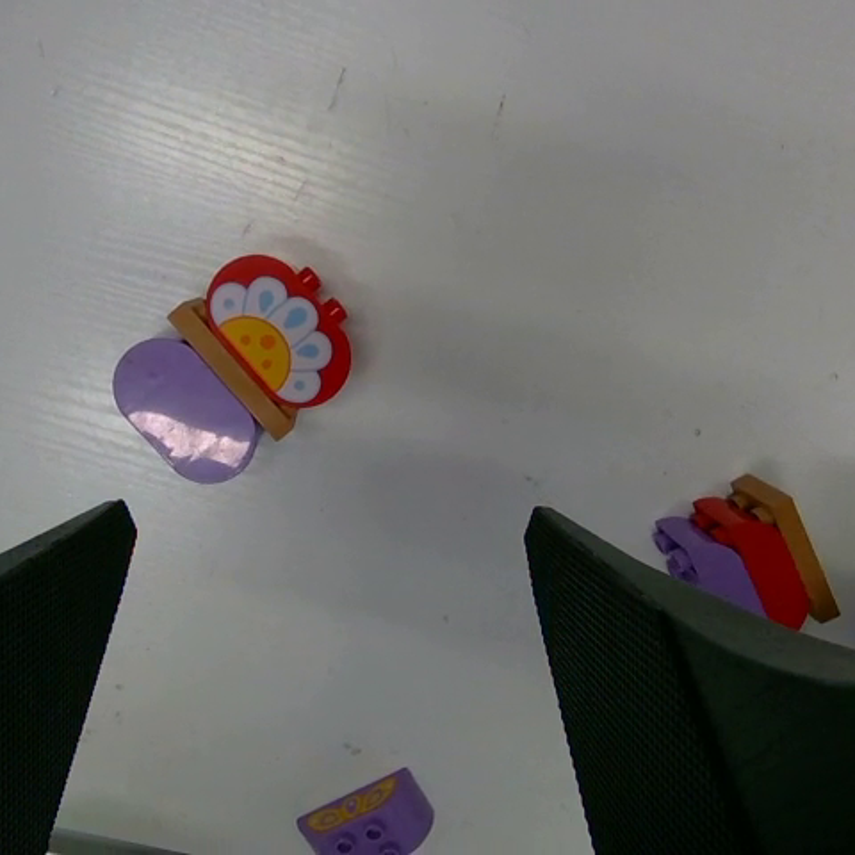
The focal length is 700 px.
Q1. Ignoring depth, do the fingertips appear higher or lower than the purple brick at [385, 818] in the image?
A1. Higher

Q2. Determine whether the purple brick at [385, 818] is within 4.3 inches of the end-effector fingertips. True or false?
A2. False

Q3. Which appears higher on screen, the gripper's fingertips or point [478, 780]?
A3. The gripper's fingertips

